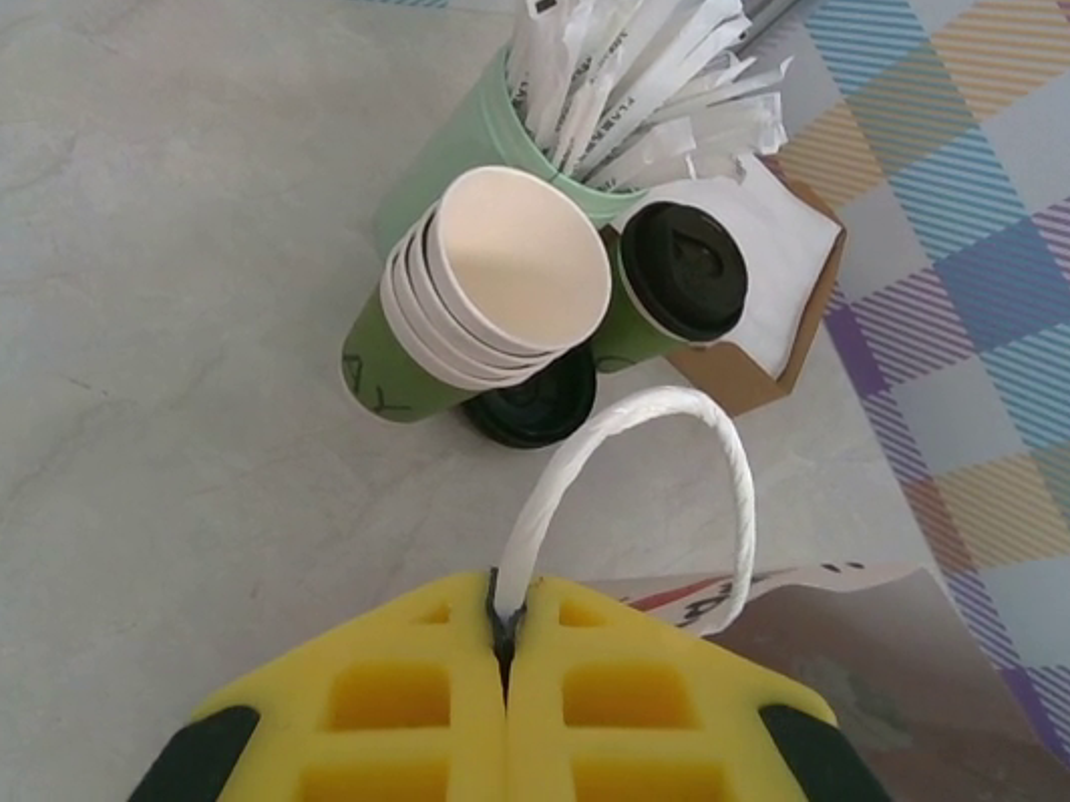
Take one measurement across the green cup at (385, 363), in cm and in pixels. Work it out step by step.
True size ≈ 6.2 cm
Edge pixels: (352, 327), (432, 415)
Size in the image = √((432 − 352)² + (415 − 327)²) = 119 px
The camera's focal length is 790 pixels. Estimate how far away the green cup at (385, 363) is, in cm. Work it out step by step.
Depth = focal length × true size ÷ size in the image = 790 × 6.2 ÷ 119 = 41.2 cm
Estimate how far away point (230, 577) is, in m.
0.377
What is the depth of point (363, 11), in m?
0.571
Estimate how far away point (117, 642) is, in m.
0.343
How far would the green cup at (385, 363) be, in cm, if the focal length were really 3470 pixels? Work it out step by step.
Depth = focal length × true size ÷ size in the image = 3470 × 6.2 ÷ 119 = 180.8 cm
